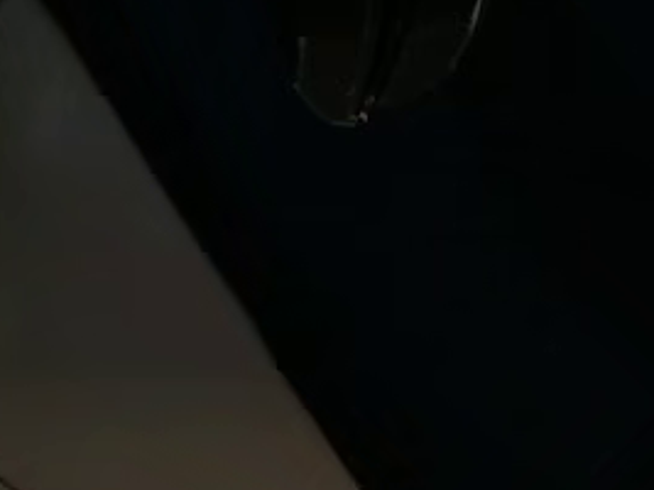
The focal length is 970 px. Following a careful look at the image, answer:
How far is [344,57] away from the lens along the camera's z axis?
0.290ft

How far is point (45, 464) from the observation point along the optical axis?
0.78m

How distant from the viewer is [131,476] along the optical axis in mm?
778

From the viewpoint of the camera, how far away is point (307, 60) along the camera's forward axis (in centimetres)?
8.9
